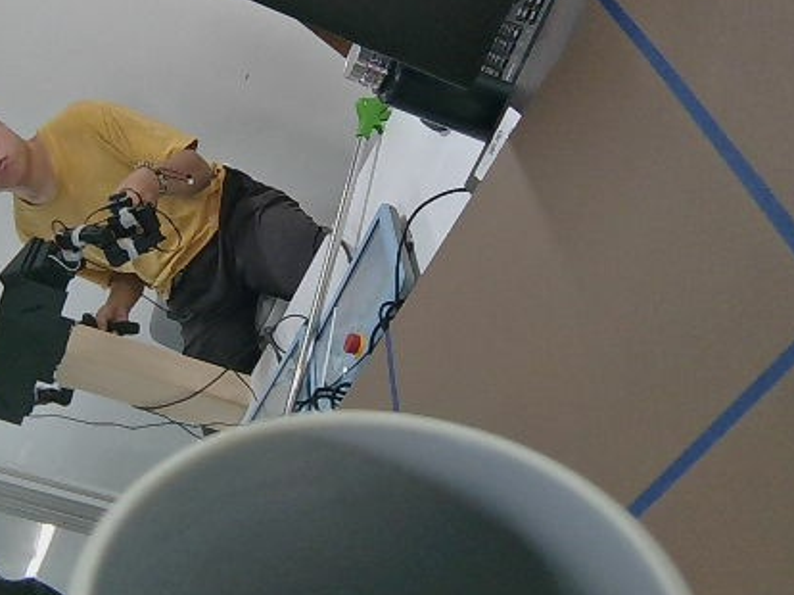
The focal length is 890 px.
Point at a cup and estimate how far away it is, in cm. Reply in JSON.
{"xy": [344, 557], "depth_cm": 16.5}
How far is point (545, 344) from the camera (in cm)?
63.4
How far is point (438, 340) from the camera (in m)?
0.814
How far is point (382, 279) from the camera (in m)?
1.230
